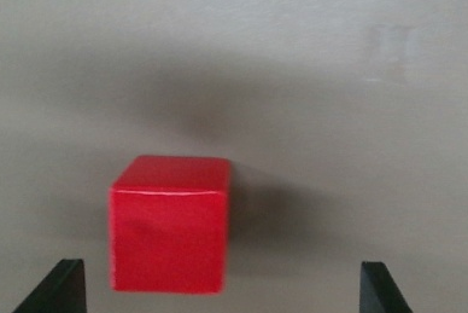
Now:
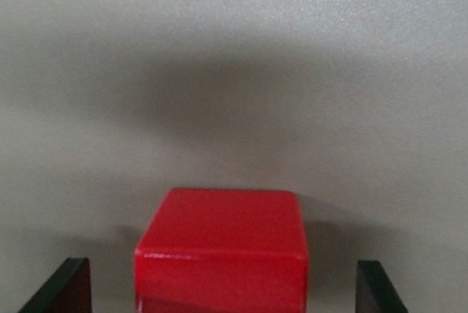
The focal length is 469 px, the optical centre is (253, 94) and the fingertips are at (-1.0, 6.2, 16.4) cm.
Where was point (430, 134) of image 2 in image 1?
[327, 118]
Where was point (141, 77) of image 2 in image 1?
[117, 75]
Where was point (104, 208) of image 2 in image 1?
[88, 170]
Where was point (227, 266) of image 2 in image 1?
[172, 198]
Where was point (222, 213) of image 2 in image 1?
[173, 169]
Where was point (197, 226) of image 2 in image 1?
[154, 176]
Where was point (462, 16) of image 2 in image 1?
[346, 33]
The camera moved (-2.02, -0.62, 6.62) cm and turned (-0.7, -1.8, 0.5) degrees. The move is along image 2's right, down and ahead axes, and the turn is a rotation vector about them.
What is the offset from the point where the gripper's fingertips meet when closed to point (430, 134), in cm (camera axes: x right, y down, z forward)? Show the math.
Same point in image 1: (327, 118)
Lens distortion: small
With the camera's turn undone = (327, 118) rotated by (0.7, 1.8, -0.5) degrees = (342, 112)
Shift in x = 342 - 430 = -88 px
Pixels from centre = 342 - 253 = 89 px
Depth = (focal length * move right - pixels from centre * move ahead) / shift = (469 * (-2.02) - 89 * 6.62) / (-88) = (-947.38 - 589.18) / (-88) = -1536.56 / (-88) = 17.5 cm
Right of the camera = (x - centre x) * depth / focal length = (430 - 253) * 17.5 / 469 = 6.6 cm
Down from the camera = (y - centre y) * depth / focal length = (134 - 94) * 17.5 / 469 = 1.5 cm
From the fingertips = (right, down, depth) - fingertips = (6.6, 1.5, 17.5) - (-1.0, 6.2, 16.4) = (7.6, -4.7, 1.1) cm
Between the fingers? no
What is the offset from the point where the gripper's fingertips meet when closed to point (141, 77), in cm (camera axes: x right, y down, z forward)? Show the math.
Same point in image 1: (117, 75)
Lens distortion: small
With the camera's turn undone = (117, 75) rotated by (0.7, 1.8, -0.5) degrees = (133, 71)
Shift in x = 133 - 141 = -8 px, too small to triangulate
Depth by eye: about 16.9 cm
Right of the camera = (x - centre x) * depth / focal length = (141 - 253) * 16.9 / 469 = -4.0 cm
Down from the camera = (y - centre y) * depth / focal length = (77 - 94) * 16.9 / 469 = -0.6 cm
From the fingertips = (right, down, depth) - fingertips = (-4.0, -0.6, 16.9) - (-1.0, 6.2, 16.4) = (-3.0, -6.8, 0.5) cm
Between the fingers? no
